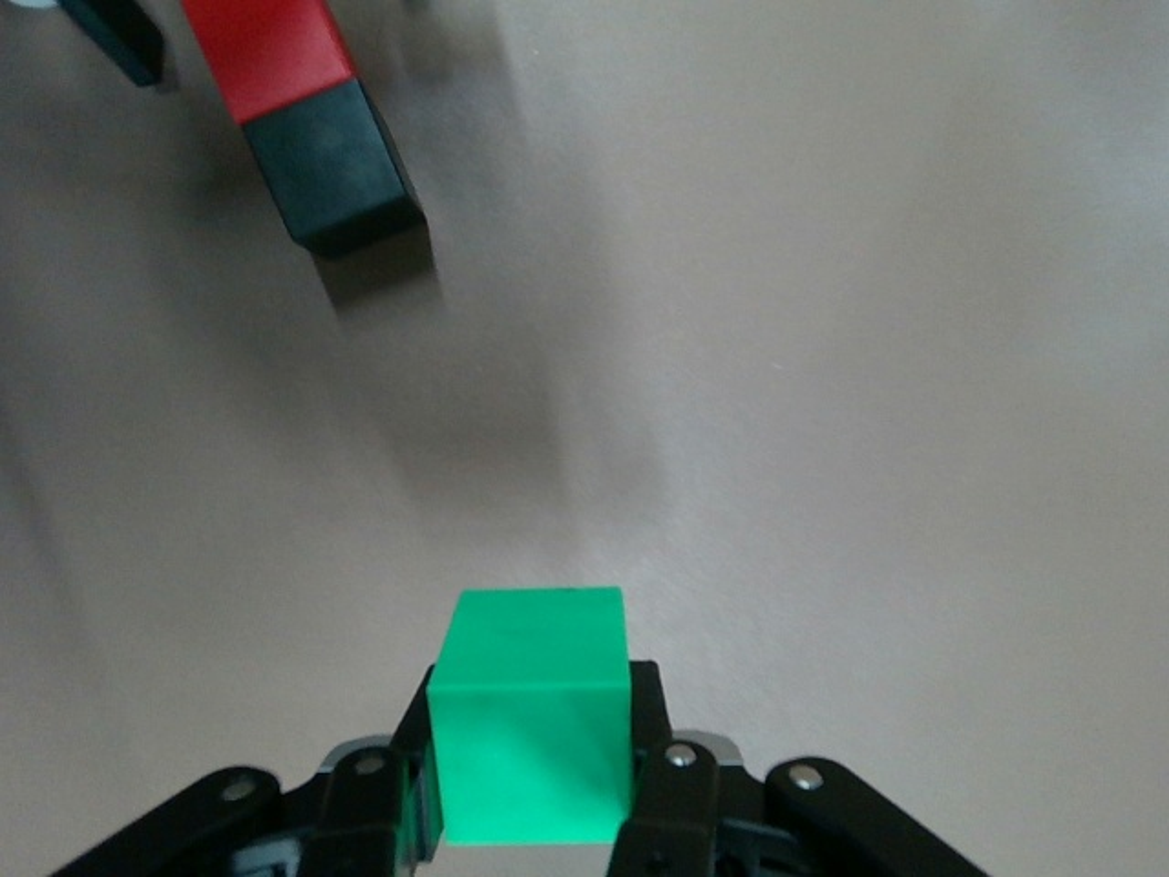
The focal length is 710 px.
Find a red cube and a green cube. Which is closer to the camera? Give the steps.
Red cube: pixel (271, 55), depth ≈ 19.1 cm
Green cube: pixel (534, 711), depth ≈ 11.8 cm
Comparison: 11.8 < 19.1
Closer: green cube
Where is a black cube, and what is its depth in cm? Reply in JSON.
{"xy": [340, 172], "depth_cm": 19.6}
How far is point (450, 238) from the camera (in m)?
0.232
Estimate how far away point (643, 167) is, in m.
0.234
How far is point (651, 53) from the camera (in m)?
0.231
